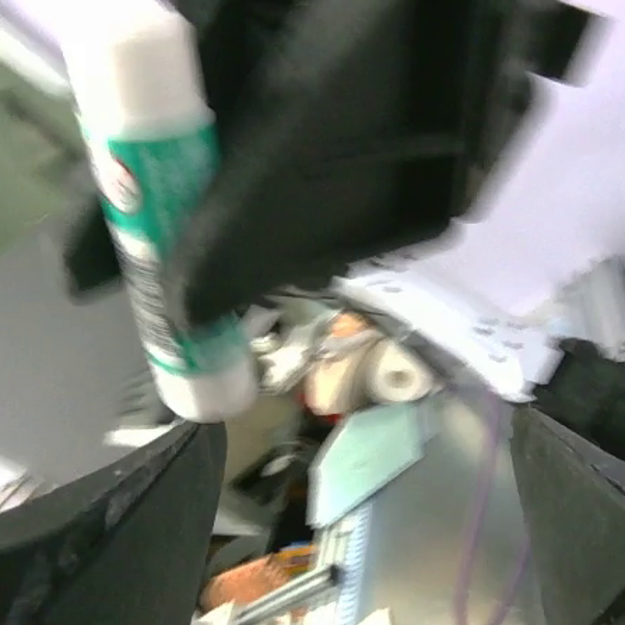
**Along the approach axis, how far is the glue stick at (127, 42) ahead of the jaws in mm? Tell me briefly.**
Around 5 millimetres forward.

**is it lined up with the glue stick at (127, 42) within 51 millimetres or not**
No

